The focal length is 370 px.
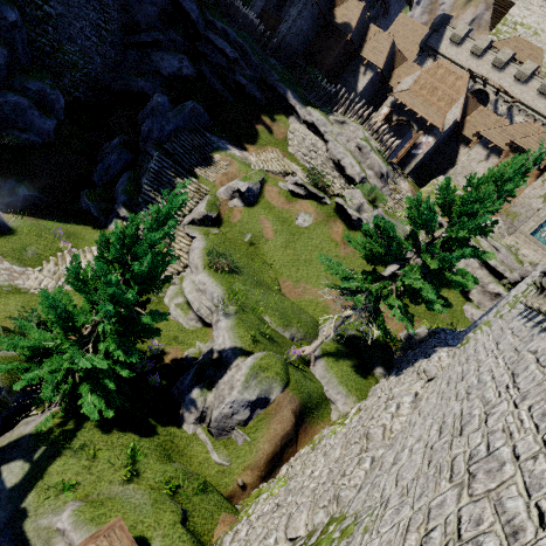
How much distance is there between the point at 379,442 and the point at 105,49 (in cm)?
3122

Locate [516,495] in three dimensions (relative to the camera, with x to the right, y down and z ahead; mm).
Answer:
(2091, 1933, 3248)

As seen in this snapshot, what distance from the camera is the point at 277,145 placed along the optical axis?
33.0 m

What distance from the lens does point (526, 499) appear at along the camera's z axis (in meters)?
3.08

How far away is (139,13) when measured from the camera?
27300 millimetres

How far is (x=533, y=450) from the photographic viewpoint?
370cm

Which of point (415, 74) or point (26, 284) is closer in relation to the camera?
point (26, 284)

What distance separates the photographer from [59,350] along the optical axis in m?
10.7

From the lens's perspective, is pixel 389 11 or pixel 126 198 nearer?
pixel 126 198

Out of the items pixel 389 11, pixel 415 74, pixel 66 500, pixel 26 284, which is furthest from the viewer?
pixel 389 11

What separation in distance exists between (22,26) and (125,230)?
21716mm

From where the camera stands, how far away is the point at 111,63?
28.5 meters

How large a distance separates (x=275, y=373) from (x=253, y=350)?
1.30 m

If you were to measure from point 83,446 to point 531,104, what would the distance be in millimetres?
55017

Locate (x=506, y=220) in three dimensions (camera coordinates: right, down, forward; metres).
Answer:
(16.56, -3.60, 28.58)

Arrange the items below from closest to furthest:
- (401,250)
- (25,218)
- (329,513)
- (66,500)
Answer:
(329,513) → (66,500) → (401,250) → (25,218)

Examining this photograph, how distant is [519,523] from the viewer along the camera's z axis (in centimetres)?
288

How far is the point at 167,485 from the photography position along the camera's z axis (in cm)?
990

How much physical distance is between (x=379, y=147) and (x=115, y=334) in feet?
93.4

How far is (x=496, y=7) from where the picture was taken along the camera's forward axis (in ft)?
182

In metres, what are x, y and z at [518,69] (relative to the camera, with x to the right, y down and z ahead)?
(27.21, -22.48, 46.39)

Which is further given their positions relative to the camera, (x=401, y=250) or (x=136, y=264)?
(x=401, y=250)

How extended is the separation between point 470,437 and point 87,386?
10.1 metres
